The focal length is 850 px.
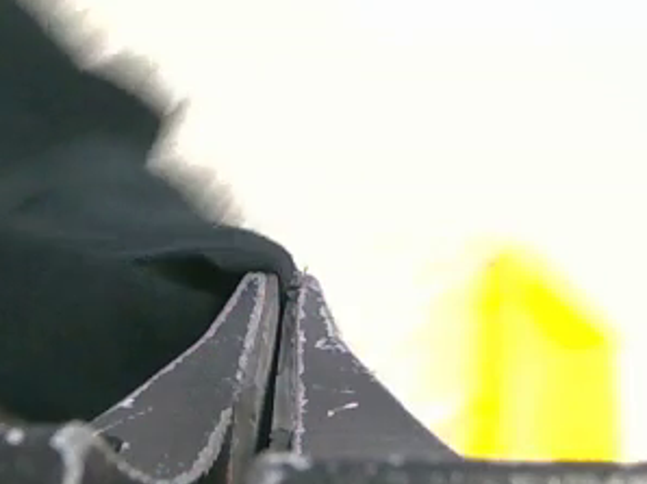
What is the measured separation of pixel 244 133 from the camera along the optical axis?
0.795 meters

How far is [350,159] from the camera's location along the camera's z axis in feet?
2.933

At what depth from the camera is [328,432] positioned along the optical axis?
8.1 cm

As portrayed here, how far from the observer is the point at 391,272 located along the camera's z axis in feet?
2.958

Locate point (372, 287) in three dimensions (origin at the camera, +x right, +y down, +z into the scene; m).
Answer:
(0.049, 0.045, 0.869)

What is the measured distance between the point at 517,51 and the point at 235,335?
67.7 cm

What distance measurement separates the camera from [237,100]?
0.800 meters

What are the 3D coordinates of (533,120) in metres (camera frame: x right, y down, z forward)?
(0.200, -0.117, 0.806)

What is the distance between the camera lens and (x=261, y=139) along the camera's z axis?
2.649ft

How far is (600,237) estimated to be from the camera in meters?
0.935

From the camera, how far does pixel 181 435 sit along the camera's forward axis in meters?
0.080

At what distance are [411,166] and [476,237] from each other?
13.8 centimetres

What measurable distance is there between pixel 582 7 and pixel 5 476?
28.46 inches

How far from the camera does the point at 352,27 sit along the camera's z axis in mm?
747

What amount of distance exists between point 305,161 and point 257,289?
722 millimetres

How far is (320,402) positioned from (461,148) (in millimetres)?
785

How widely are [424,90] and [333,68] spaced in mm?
88

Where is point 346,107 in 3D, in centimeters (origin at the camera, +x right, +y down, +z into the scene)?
(2.2, -13.4, 83.3)
